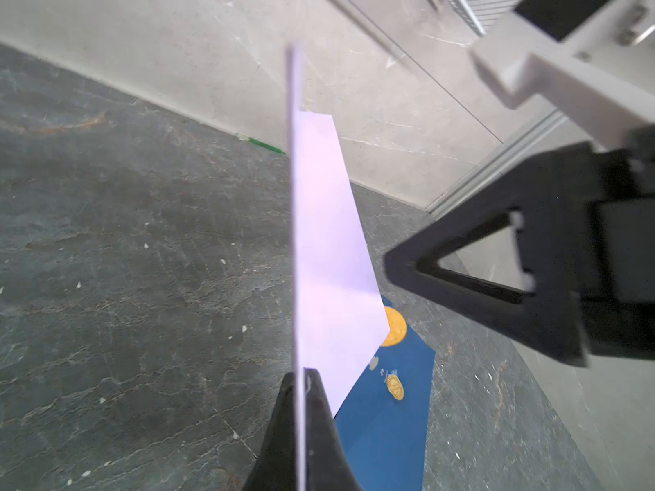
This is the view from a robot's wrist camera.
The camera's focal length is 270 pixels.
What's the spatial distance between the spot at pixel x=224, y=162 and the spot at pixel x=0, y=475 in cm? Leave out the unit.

32.4

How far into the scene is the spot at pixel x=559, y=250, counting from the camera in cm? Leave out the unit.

9.5

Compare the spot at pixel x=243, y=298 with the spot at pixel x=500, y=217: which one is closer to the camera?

spot at pixel x=500, y=217

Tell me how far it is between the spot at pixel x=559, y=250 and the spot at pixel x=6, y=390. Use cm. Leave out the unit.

26.9

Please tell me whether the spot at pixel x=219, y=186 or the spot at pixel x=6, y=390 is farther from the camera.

spot at pixel x=219, y=186

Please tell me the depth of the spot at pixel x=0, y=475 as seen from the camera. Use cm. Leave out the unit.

12.7

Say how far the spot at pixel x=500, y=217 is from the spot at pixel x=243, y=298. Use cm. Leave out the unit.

22.7

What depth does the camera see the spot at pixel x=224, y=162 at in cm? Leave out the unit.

36.6

